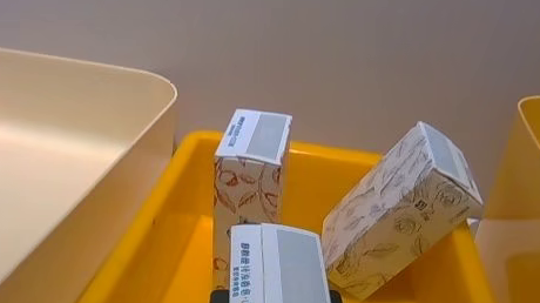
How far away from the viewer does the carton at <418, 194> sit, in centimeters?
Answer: 24.2 cm
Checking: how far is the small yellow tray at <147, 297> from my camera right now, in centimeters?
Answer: 25.0 cm
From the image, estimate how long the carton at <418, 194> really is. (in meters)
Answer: 0.106 m
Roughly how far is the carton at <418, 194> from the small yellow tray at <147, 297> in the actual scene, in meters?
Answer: 0.155 m
